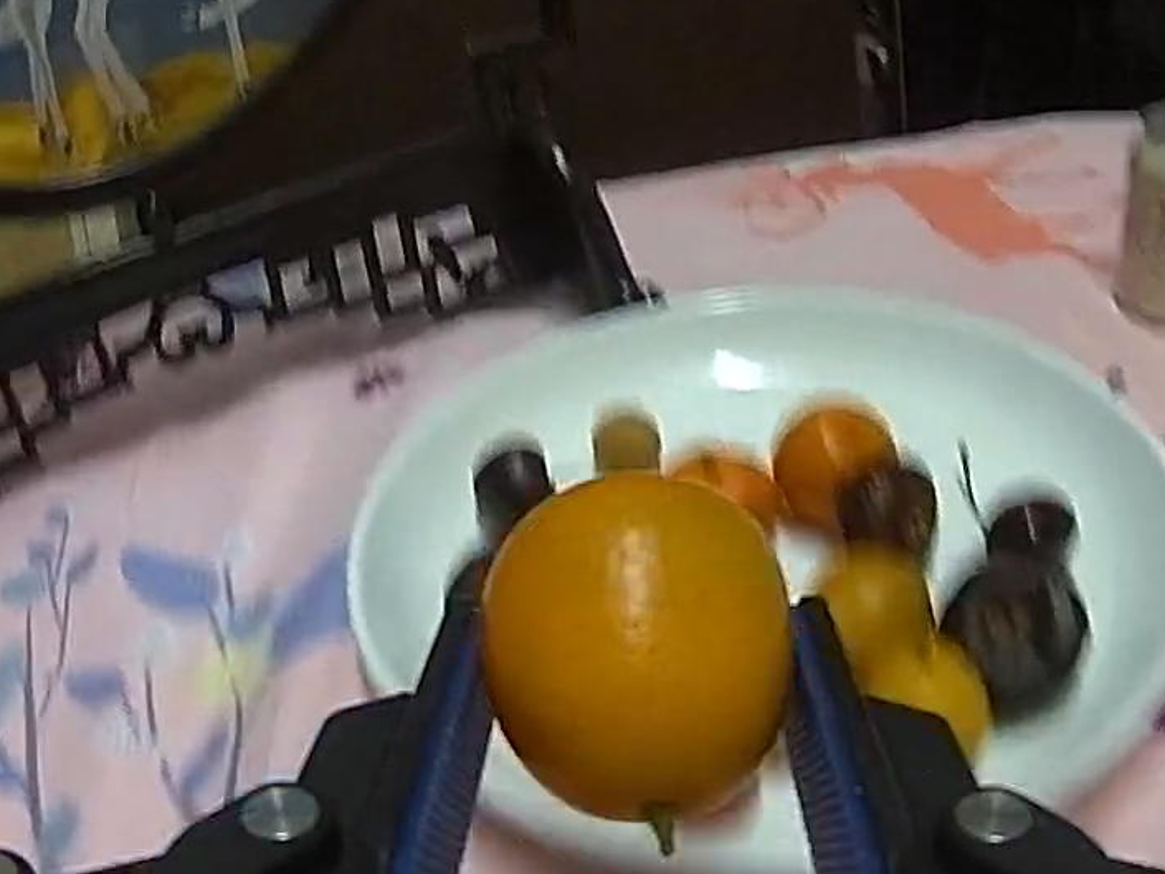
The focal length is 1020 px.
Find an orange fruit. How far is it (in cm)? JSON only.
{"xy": [635, 602], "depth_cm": 10.1}
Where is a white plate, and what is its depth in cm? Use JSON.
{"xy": [718, 364], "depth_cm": 39.5}
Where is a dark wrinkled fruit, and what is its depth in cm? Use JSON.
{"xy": [1022, 617], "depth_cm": 24.3}
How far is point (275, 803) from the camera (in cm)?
7.7
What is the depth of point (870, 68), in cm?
115.4
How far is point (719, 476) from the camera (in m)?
0.309
